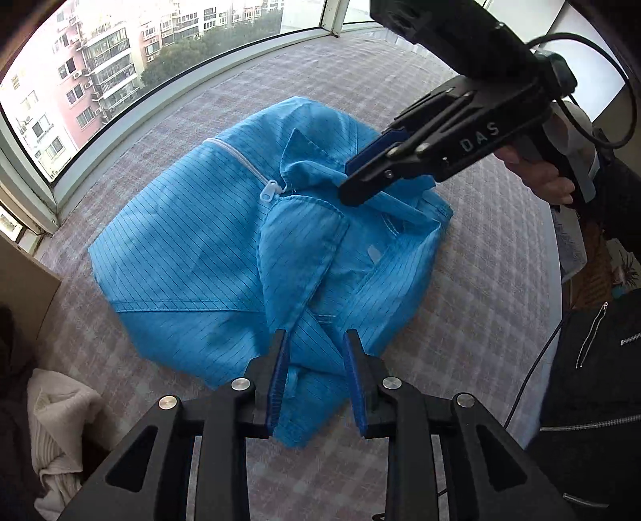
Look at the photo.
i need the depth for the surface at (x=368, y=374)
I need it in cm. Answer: ~7.7 centimeters
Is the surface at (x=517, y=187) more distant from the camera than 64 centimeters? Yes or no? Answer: No
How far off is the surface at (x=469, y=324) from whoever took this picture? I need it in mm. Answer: ~181 millimeters
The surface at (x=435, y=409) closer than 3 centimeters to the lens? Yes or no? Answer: No
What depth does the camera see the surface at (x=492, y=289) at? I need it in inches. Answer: ~7.8 inches
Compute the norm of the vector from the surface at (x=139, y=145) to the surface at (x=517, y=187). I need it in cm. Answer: ~51.8 centimeters
